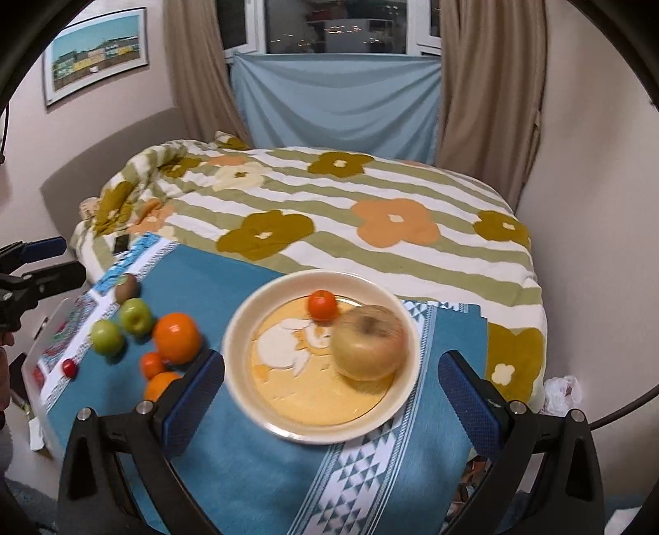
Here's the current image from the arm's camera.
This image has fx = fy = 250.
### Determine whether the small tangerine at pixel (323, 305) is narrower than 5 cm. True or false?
true

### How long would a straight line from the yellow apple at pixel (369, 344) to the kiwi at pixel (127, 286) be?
about 37.1 cm

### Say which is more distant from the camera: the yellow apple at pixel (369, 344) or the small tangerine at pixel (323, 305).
the small tangerine

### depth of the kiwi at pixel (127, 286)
about 30.5 cm

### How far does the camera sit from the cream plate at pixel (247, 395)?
about 21.3 cm

